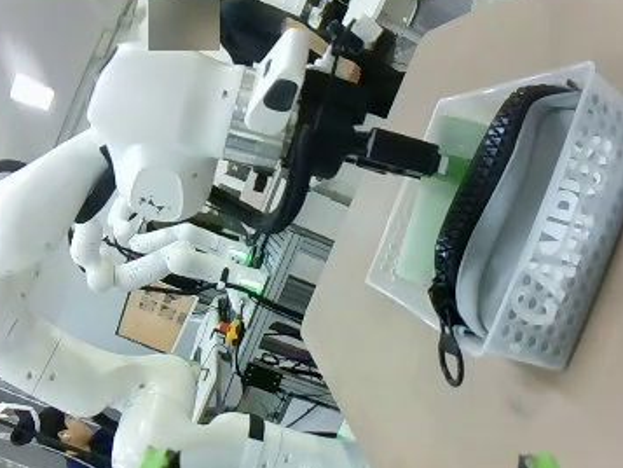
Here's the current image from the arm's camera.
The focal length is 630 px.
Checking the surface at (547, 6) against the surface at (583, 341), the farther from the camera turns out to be the surface at (547, 6).
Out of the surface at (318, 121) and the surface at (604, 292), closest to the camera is the surface at (604, 292).
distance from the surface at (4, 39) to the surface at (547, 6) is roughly 380.2 cm
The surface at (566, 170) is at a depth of 38.7 cm.
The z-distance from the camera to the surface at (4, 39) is 354.4 cm.
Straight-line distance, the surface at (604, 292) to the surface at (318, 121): 27.1 cm.
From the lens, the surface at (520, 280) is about 39.1 cm away.
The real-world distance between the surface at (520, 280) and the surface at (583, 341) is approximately 6.7 cm.
